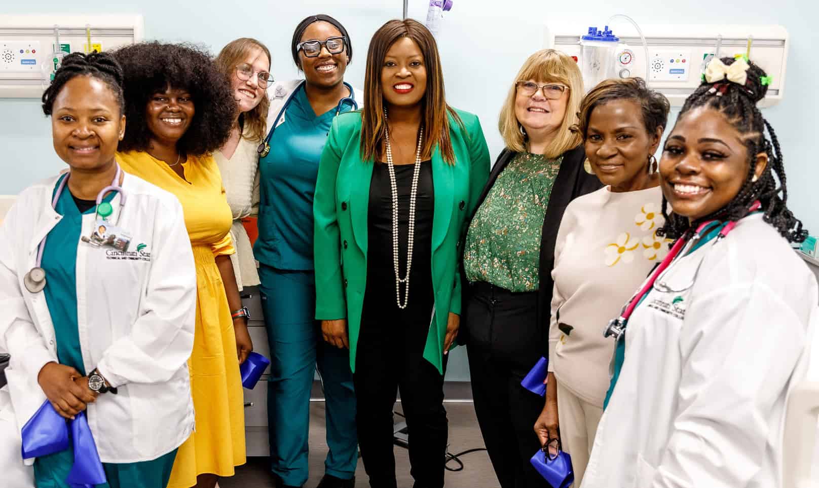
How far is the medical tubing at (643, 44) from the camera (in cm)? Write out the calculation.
Endpoints: (609, 17), (649, 80)
Physical span ≈ 31.7 cm
Apparent span = √((649 - 609)² + (80 - 17)²) = 75 px
Focal length ≈ 660 px
Distance = focal length × physical span / apparent span = 660 × 31.7 / 75 = 279.0 cm
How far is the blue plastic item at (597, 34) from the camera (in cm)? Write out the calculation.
Endpoints: (581, 37), (618, 39)
Physical span ≈ 15.6 cm
Apparent span = √((618 - 581)² + (39 - 37)²) = 37 px
Distance = focal length × physical span / apparent span = 660 × 15.6 / 37 = 278.3 cm
